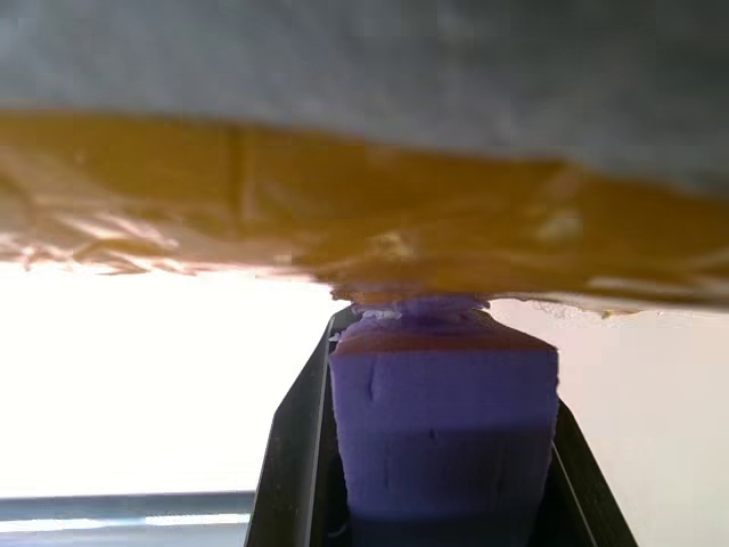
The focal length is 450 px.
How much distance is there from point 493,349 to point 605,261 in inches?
0.80

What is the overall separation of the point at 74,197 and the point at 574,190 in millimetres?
70

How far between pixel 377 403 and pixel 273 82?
4.2cm

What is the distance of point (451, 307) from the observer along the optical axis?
0.068 meters

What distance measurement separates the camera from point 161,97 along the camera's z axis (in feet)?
0.188

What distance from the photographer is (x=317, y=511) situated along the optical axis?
5.6 centimetres

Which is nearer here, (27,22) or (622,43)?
(622,43)

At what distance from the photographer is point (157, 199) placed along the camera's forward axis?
0.064 m

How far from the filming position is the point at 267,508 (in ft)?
0.187

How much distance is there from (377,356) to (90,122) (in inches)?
1.94

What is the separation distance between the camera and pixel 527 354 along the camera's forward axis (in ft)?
0.182

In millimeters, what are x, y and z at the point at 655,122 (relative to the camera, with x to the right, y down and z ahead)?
(34, -18, 52)

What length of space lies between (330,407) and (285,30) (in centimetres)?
5.0

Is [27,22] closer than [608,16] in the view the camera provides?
No

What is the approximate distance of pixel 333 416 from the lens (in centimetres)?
6.3

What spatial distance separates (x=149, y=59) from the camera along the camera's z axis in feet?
0.184

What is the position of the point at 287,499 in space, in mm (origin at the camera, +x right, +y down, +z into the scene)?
(-10, 29, 57)

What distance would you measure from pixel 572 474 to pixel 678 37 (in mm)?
57

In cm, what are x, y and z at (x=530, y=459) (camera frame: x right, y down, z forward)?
(2.2, 2.4, 5.9)

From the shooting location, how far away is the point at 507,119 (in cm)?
5.3
